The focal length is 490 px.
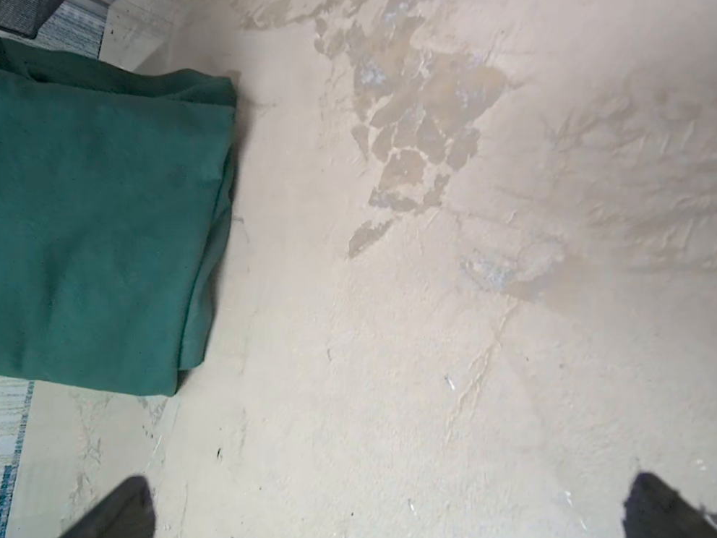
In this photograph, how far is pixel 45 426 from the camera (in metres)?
0.60

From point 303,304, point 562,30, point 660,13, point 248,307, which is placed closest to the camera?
point 660,13

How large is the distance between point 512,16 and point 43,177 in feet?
0.97

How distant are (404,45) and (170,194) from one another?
191mm

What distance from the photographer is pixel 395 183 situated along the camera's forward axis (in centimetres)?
24.9

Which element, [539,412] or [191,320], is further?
[191,320]

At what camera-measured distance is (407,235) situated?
24.0 cm

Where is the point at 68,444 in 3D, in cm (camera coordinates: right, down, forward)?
(-29.6, 16.5, 53.6)

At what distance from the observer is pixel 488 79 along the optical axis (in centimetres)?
21.5

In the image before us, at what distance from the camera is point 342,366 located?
26.1 cm

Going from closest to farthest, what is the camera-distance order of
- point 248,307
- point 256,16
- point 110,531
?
point 110,531 < point 248,307 < point 256,16

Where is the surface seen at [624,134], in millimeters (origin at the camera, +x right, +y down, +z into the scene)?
(98, -46, 169)

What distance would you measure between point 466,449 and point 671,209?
4.55 inches

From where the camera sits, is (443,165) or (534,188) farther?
(443,165)

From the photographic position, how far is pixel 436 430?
21.5cm

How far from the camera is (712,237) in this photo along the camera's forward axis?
14.7 centimetres

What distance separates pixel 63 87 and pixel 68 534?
1.049 ft

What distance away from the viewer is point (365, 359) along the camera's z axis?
0.25 meters

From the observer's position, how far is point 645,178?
0.534 ft

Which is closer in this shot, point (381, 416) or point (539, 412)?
point (539, 412)

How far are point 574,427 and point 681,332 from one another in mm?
48

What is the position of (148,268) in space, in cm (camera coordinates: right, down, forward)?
(-14.3, -0.2, 34.6)
